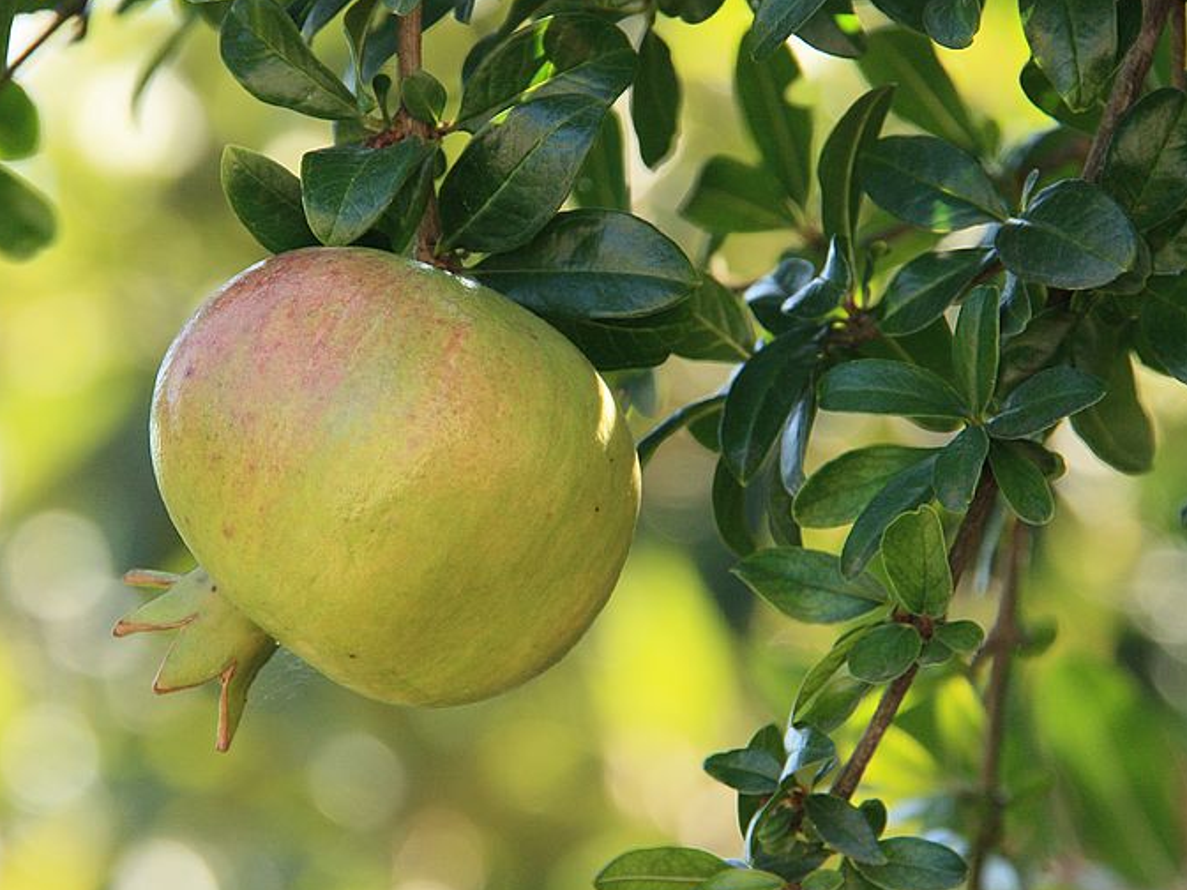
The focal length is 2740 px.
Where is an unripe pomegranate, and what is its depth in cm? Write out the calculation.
Pixel: (382, 482)
Opposite edges: (152, 447), (633, 521)
Apparent size = sqrt((633 - 152)**2 + (521 - 447)**2) = 487 px
Real size ~ 7.5 cm
Distance from the camera = focal length * real size / apparent size = 2740 * 7.5 / 487 = 42.2 cm
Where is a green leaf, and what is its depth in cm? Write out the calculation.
Pixel: (594, 267)
Opposite edges: (472, 271), (693, 267)
Apparent size = sqrt((693 - 472)**2 + (271 - 267)**2) = 221 px
Real size ~ 3.6 cm
Distance from the camera = focal length * real size / apparent size = 2740 * 3.6 / 221 = 44.6 cm
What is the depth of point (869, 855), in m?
0.448
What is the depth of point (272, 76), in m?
0.441
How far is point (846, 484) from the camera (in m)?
0.457
